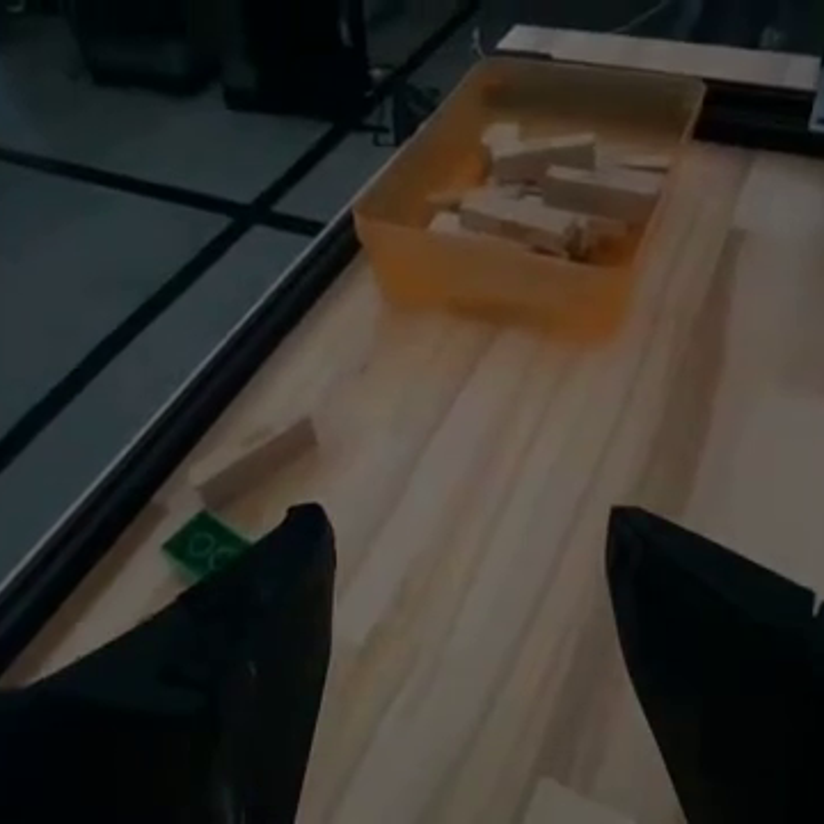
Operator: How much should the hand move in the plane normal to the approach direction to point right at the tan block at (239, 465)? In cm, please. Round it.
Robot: Left 11 cm; down 11 cm.
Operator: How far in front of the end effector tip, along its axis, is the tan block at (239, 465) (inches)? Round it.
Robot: About 11 in.
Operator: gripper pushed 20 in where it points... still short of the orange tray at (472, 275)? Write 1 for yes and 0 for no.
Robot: 0
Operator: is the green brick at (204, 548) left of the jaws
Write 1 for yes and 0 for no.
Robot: 1
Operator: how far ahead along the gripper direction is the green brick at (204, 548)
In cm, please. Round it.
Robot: About 23 cm.
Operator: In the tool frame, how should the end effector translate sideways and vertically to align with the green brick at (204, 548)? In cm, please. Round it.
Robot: Left 12 cm; down 13 cm.
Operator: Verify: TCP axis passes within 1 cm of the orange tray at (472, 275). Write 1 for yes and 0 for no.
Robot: 0
